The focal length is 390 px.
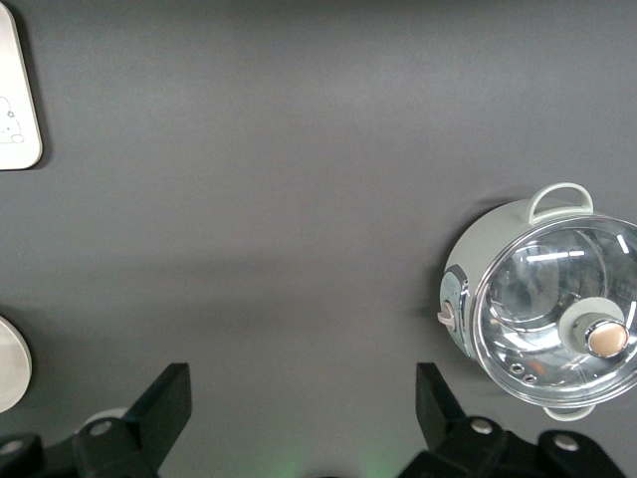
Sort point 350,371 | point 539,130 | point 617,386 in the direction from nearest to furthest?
point 617,386 < point 539,130 < point 350,371

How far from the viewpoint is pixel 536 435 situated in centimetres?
63.6

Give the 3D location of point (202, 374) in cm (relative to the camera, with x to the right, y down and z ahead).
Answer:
(-19.3, 21.9, 62.5)

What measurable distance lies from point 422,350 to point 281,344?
223 mm

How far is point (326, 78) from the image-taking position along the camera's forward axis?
512mm

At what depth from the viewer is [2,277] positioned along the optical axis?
59.5cm

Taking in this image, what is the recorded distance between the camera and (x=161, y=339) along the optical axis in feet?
2.008

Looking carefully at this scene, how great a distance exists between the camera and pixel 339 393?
62.6 centimetres

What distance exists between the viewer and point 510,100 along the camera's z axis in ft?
1.679

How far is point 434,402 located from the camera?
0.399 feet

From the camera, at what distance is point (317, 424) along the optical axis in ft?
2.106

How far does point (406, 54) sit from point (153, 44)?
33.6 cm

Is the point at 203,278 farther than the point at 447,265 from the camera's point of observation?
Yes

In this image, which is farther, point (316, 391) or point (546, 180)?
point (316, 391)

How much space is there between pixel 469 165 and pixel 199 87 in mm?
386

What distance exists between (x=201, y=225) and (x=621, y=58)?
60.9cm

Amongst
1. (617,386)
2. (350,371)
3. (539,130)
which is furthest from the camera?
(350,371)

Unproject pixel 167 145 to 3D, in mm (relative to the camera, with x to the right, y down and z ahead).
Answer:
(-216, -133, 539)

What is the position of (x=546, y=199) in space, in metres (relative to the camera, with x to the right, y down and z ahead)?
(0.309, -0.056, 0.524)

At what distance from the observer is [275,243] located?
569 millimetres

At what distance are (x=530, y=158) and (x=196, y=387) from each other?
24.37 inches

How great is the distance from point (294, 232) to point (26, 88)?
0.416 m

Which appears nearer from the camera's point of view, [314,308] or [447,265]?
[447,265]
